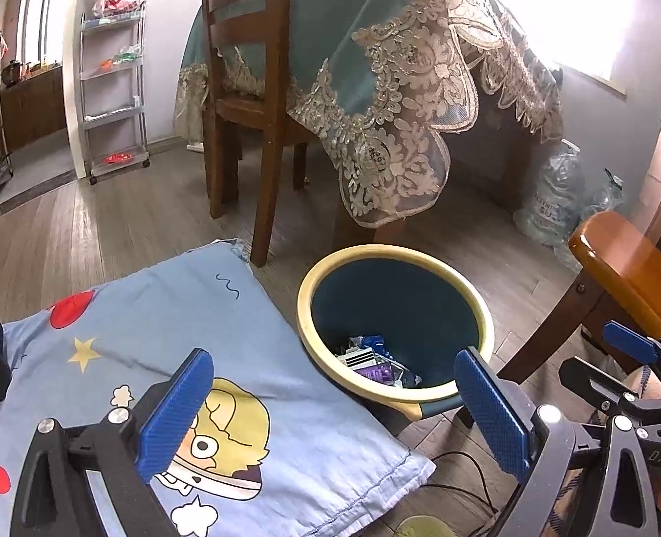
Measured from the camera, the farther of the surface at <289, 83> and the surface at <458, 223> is the surface at <458, 223>.
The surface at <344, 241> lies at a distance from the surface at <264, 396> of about 34.2 cm.
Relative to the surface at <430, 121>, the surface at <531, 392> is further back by 20.6 cm.
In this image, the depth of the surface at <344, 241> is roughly 56.0 cm.
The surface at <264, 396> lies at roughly 28.6 cm from the camera.
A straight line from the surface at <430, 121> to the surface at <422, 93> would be 4.2 cm long.
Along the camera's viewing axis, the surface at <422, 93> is 33.2 cm out.
